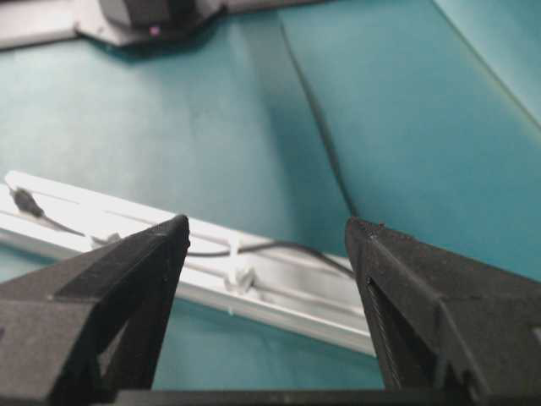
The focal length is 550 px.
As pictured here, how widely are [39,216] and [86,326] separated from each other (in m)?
0.452

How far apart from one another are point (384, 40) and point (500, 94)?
15.7cm

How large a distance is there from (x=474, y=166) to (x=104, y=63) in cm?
43.7

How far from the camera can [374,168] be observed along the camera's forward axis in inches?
21.08

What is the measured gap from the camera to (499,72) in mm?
634

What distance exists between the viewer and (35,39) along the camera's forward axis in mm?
701

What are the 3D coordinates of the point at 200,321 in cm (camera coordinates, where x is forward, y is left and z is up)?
(43.8, 5.0, -8.8)

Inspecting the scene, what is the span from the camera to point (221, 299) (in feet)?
1.436

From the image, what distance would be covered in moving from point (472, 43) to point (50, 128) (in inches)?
19.67

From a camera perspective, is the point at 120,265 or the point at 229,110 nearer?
the point at 120,265

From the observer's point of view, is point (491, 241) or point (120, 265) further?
point (491, 241)

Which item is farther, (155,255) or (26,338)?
(155,255)

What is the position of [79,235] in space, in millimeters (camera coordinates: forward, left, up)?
(479, 160, -21)

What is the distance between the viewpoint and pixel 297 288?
428 millimetres

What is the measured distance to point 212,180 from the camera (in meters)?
0.531

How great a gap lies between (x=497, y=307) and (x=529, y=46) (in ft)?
2.056

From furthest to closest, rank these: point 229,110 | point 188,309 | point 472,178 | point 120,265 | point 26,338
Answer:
point 229,110, point 472,178, point 188,309, point 120,265, point 26,338

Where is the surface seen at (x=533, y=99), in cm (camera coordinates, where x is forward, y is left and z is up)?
(59.8, -29.2, 12.1)

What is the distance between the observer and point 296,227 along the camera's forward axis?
0.491 meters

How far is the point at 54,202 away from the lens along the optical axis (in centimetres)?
51.0

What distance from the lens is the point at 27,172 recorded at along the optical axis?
0.554 meters

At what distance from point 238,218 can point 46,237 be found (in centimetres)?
16.7

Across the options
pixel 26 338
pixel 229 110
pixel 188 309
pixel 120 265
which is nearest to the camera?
pixel 26 338
